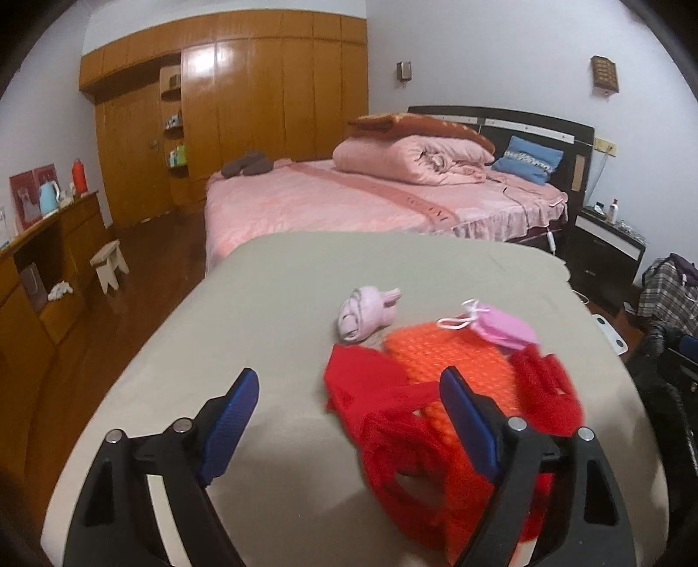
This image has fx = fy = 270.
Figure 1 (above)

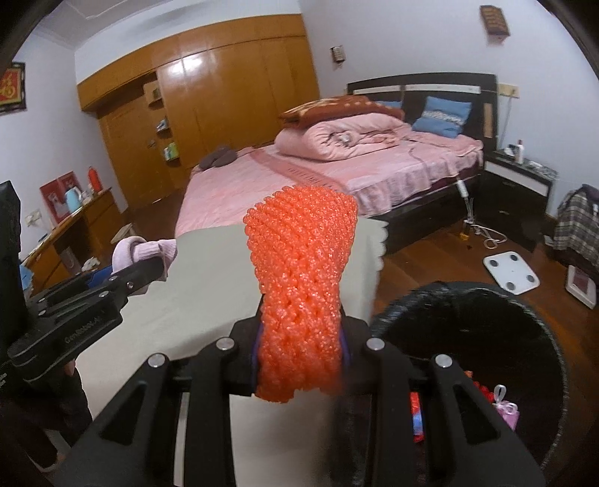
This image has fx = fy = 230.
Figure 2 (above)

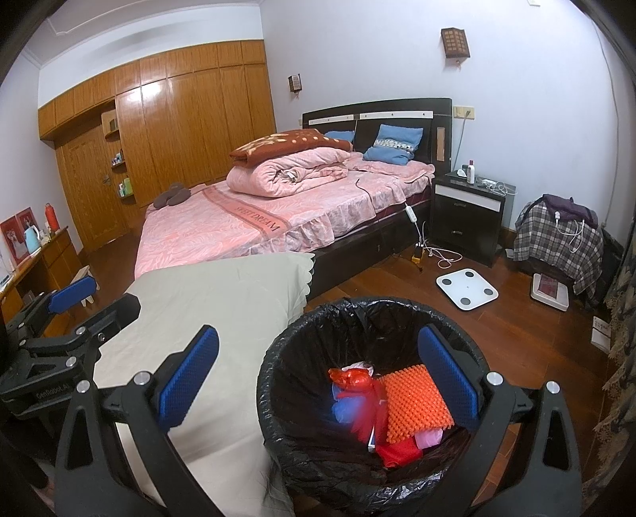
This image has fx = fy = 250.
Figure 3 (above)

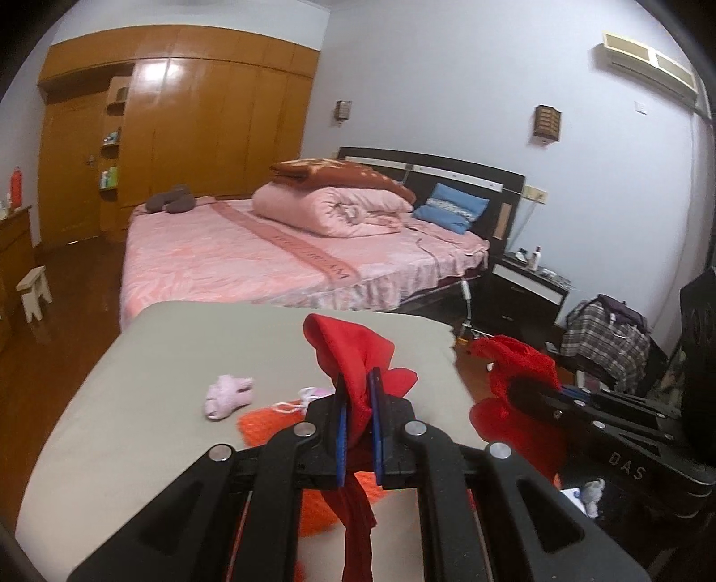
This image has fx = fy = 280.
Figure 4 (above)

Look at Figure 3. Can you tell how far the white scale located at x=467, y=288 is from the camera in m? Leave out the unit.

1.111

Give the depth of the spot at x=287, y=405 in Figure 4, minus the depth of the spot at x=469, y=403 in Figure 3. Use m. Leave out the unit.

0.214

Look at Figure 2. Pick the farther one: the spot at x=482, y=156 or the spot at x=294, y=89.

spot at x=294, y=89

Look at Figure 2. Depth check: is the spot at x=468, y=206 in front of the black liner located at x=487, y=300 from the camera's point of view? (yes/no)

no

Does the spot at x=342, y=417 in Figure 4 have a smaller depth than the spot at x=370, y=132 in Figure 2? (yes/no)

yes

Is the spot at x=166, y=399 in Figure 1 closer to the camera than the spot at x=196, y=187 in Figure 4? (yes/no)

yes

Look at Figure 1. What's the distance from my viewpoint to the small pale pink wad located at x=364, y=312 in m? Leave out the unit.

0.225

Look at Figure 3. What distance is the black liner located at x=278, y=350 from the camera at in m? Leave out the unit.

0.341

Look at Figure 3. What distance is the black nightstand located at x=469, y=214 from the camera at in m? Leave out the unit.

1.240

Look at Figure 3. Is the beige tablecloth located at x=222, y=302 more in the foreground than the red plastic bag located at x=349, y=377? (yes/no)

no

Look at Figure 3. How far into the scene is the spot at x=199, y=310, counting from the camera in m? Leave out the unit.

0.497

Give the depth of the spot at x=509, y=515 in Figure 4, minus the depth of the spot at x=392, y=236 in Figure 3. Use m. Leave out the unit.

-1.412

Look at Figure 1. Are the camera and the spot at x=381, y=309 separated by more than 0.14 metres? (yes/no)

yes

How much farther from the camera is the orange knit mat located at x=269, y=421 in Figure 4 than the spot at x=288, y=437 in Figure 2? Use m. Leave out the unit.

0.072

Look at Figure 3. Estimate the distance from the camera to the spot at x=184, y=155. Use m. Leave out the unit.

2.718

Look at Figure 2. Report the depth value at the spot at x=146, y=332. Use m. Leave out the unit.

0.345

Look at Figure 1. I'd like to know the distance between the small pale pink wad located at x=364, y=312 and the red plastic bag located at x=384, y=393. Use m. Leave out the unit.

0.076

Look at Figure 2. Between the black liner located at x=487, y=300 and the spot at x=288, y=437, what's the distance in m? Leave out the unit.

0.320

